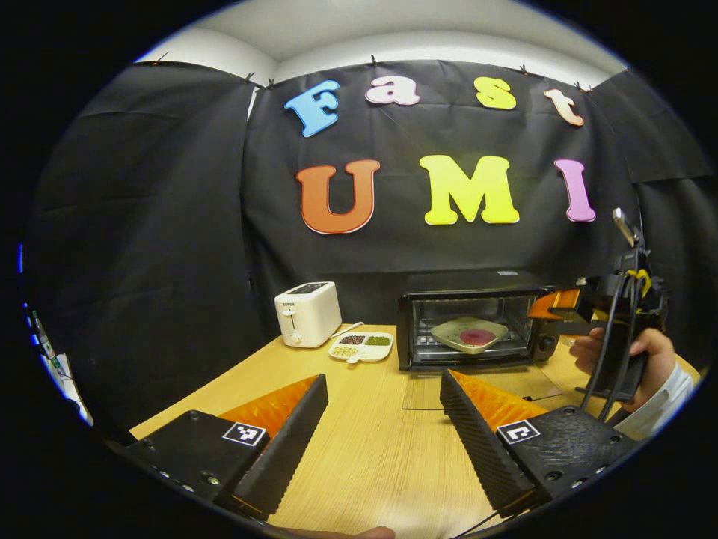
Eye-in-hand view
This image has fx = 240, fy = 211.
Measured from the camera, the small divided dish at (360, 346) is 55.3 centimetres away.
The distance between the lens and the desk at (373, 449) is 23.4 centimetres.
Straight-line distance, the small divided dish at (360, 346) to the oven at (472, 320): 28.2 centimetres.
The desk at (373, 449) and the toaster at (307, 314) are 38.3 centimetres apart.
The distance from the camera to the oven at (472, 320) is 52.1 centimetres.
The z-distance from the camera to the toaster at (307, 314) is 55.8 centimetres.
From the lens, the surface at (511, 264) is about 67.8 centimetres away.
